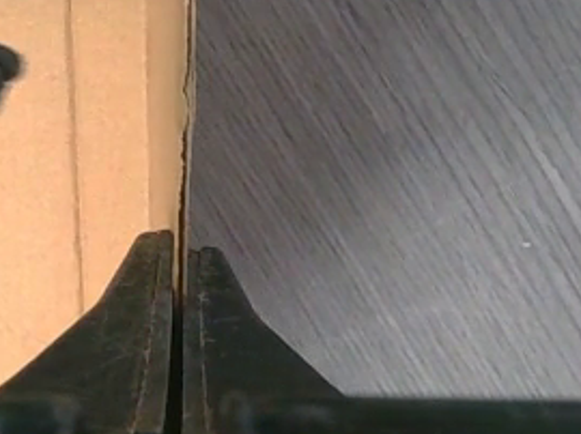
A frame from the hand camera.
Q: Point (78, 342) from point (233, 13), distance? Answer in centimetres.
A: approx 12.7cm
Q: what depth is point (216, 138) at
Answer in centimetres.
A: Approximately 21.6cm.
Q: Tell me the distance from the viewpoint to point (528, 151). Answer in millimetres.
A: Looks like 209mm.
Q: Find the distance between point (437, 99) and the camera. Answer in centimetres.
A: 20.7cm.
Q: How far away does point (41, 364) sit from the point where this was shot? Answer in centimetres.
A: It's 8.9cm away.
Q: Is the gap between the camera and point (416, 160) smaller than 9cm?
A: no
